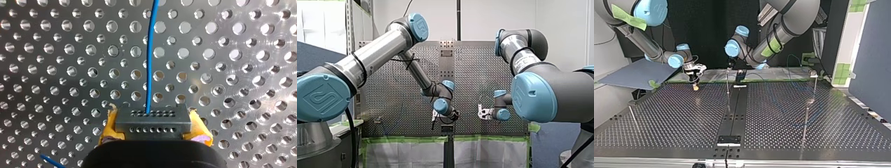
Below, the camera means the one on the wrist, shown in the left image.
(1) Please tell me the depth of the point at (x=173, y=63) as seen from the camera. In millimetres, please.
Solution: 180 mm
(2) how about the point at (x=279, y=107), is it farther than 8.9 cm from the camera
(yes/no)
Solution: yes
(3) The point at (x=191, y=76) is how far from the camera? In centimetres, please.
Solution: 17.7 cm
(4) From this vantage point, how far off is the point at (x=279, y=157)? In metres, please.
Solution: 0.188 m
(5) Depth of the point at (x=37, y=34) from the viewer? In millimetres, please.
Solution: 189 mm
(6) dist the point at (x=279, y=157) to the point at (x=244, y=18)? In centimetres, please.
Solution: 12.6 cm
